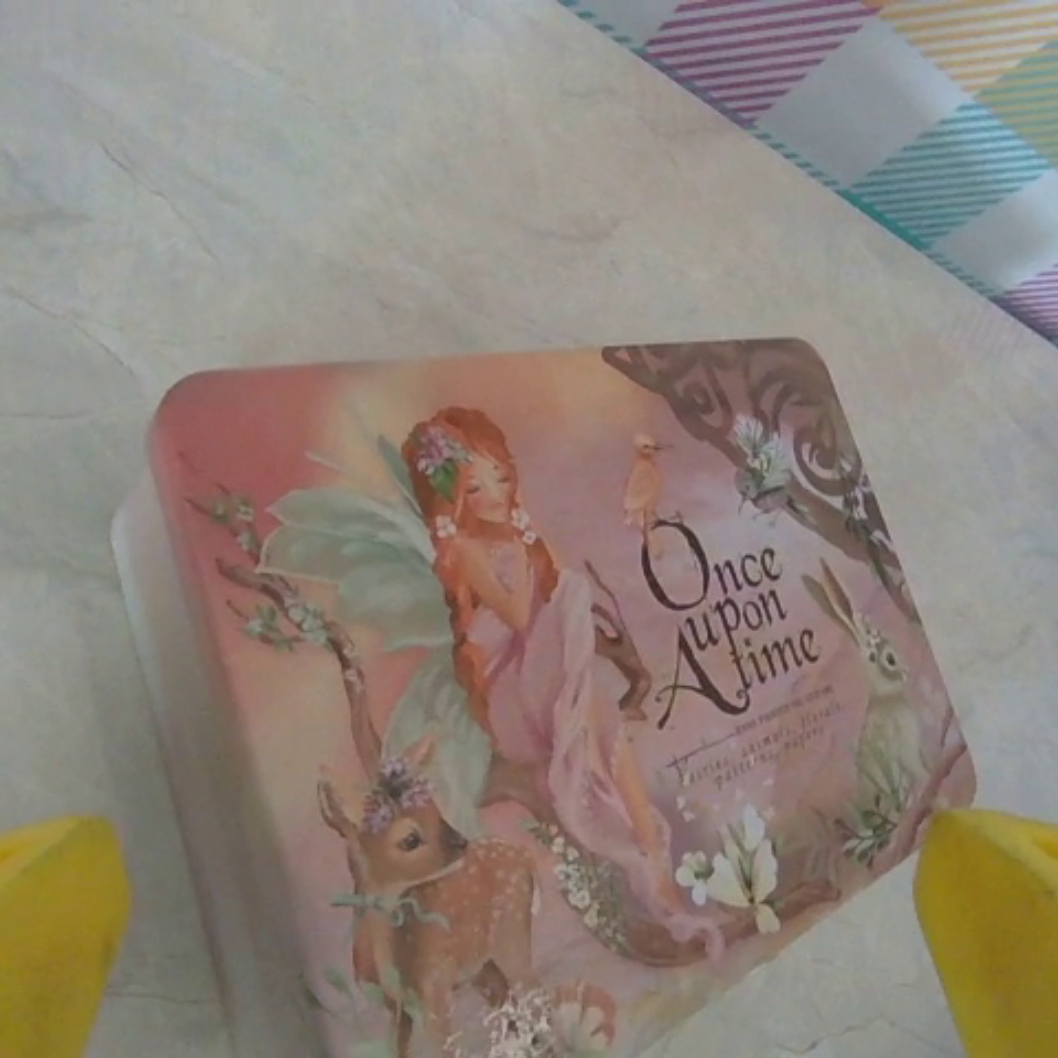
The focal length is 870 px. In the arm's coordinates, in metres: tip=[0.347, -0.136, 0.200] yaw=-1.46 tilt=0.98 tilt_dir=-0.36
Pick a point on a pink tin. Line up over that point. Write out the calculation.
Pink tin: at (547, 640)
Spot straight below the gripper: (141, 871)
Offset right in the picture ≈ 0.071 m
Offset up in the picture ≈ 0.053 m
Picture right, in the arm's axes = (cos(yaw), sin(yaw)) = (cos(-1.46), sin(-1.46)) = (0.111, -0.994)
Picture up, in the arm's axes = (-sin(yaw), cos(yaw)) = (0.994, 0.111)
Move = offset right × picture right + offset up × picture up = 0.071 × (0.111, -0.994) + 0.053 × (0.994, 0.111) = (0.061, -0.065) m
New position = tip + move = (0.347, -0.136) + (0.061, -0.065) = (0.408, -0.201) m
Distance to move = √(0.061² + (-0.065)²) = 0.089 m
Lined up before the move (within 0.02 m)? 0.089 ≥ 0.02, so no
